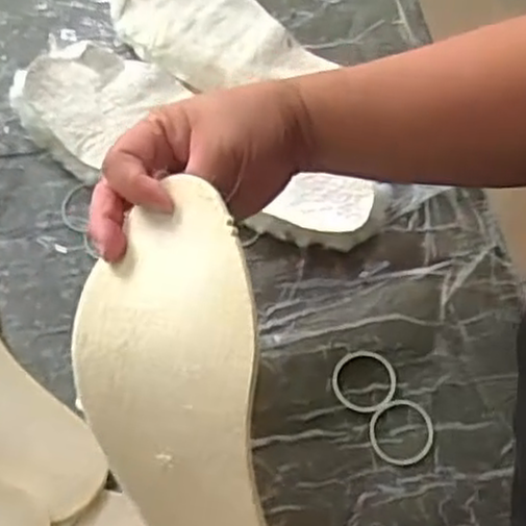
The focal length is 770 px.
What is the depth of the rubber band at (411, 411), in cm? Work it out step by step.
Opposite edges: (394, 394), (394, 467)
Real size: about 4.9 cm
Size in pixels = 467 - 394 = 73 px
Depth = focal length * real size / size in pixels = 770 * 4.9 / 73 = 51.7 cm
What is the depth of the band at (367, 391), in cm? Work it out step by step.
Opposite edges: (329, 383), (397, 383)
Real size: about 4.6 cm
Size in pixels = 397 - 329 = 68 px
Depth = focal length * real size / size in pixels = 770 * 4.6 / 68 = 52.1 cm
